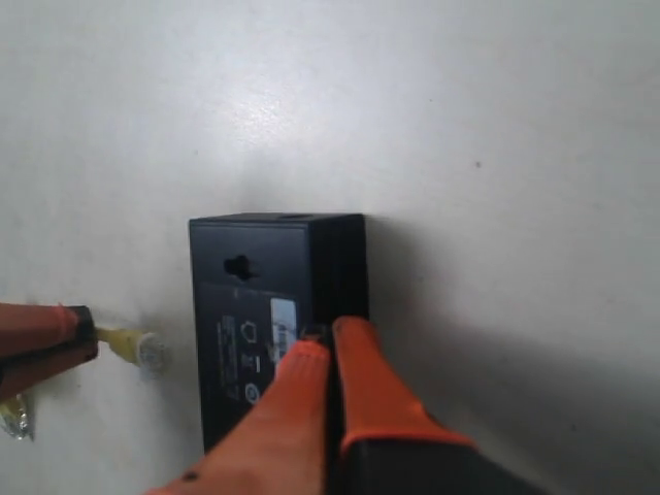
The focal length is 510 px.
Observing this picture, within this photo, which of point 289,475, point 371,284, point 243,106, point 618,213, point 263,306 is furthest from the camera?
point 243,106

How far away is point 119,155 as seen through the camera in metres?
0.237

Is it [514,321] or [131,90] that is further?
[131,90]

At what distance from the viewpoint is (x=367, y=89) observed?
14.6 centimetres

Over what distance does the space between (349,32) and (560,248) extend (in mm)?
83

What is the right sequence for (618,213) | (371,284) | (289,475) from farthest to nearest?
(371,284) > (618,213) > (289,475)

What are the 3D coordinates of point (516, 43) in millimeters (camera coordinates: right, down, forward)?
(43, -42, 118)

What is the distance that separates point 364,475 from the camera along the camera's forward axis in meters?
0.061

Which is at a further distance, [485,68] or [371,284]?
[371,284]

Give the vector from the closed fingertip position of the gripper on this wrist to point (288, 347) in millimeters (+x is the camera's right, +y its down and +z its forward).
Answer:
(-11, -4, 5)

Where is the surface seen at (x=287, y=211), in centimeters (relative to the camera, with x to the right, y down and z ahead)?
(-1.4, -0.5, 17.1)

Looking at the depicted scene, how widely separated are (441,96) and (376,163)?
2.6 cm

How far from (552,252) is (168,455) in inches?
7.78

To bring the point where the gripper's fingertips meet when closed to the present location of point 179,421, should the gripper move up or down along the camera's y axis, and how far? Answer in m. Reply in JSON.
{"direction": "down", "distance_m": 0.053}

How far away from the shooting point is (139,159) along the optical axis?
0.227m

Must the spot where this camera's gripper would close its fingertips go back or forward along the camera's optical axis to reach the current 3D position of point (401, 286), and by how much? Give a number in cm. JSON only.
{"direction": "forward", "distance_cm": 2.4}

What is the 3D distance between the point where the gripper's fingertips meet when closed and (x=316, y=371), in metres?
0.030

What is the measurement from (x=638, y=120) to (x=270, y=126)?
108mm

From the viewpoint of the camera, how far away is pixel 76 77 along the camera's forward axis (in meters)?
0.257

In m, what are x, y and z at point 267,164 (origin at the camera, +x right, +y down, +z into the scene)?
(-0.021, -0.021, 0.175)

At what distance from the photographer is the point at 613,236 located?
0.109 metres

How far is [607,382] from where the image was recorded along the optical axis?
11.3 cm

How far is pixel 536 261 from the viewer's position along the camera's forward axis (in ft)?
0.394

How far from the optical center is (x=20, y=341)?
0.598 feet

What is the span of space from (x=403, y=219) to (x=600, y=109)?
54 mm

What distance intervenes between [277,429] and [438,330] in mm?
74

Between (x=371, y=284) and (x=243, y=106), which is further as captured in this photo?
(x=243, y=106)
